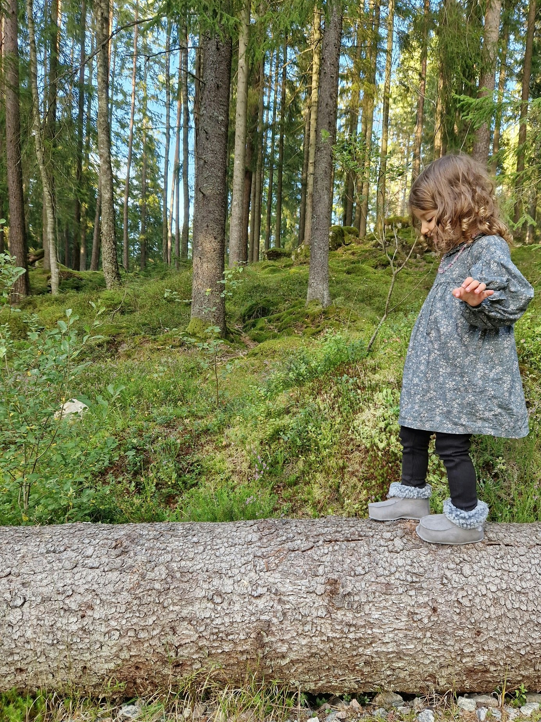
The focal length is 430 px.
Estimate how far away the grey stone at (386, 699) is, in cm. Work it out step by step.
Endpoints: (372, 702), (402, 697)
True span ≈ 14.3 cm
Span in pixels = √((402 - 372)² + (702 - 697)²) = 30 px
Depth = focal length × true span / span in pixels = 430 × 14.3 / 30 = 205.0 cm
